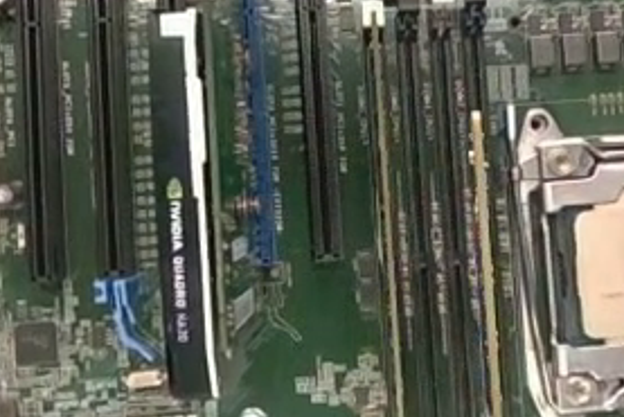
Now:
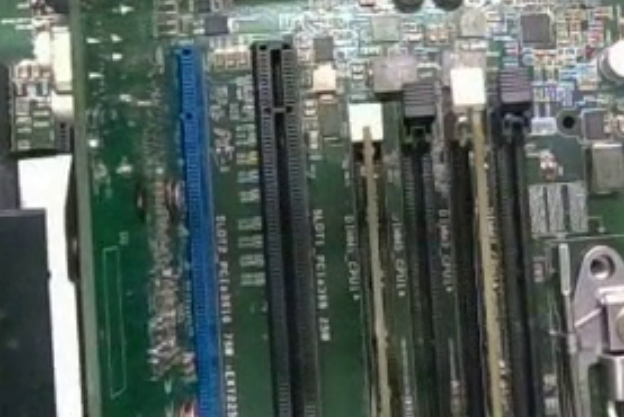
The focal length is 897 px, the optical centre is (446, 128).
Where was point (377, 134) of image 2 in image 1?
[380, 21]
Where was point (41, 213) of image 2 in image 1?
[180, 38]
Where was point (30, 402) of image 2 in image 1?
[175, 150]
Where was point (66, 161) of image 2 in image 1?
[192, 12]
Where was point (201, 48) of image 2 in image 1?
out of view
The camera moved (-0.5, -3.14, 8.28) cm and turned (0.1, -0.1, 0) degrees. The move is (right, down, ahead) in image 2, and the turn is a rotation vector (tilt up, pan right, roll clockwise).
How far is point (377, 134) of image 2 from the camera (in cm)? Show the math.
Same point in image 1: (380, 21)
Lens distortion: small
Corrected for the turn = (380, 21) rotated by (-0.1, 0.1, 0) degrees = (382, 23)
Shift in y = 23 - 134 = -111 px
Pixels from centre = 23 - 128 = -105 px
Depth = (focal length · move down - pixels from centre · move ahead) / shift = (897 · (-3.14) - (-105) · 8.28) / (-111) = (-2816.58 - (-869.4)) / (-111) = -1947.18 / (-111) = 17.5 cm
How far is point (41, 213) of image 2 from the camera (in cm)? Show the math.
Same point in image 1: (180, 38)
Lens distortion: small
Corrected for the turn = (180, 38) rotated by (-0.1, 0.1, 0) degrees = (182, 40)
Shift in y = 40 - 213 = -173 px
Pixels from centre = 40 - 128 = -88 px
Depth = (focal length · move down - pixels from centre · move ahead) / shift = (897 · (-3.14) - (-88) · 8.28) / (-173) = (-2816.58 - (-728.64)) / (-173) = -2087.94 / (-173) = 12.1 cm
